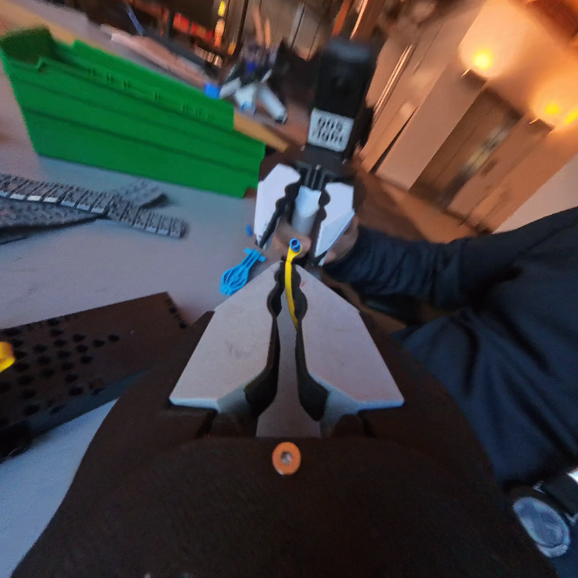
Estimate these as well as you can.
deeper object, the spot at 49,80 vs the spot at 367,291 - The spot at 367,291.
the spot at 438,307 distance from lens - 377mm.
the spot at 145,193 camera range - 302mm.
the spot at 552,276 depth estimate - 230mm.
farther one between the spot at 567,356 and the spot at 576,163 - The spot at 576,163.
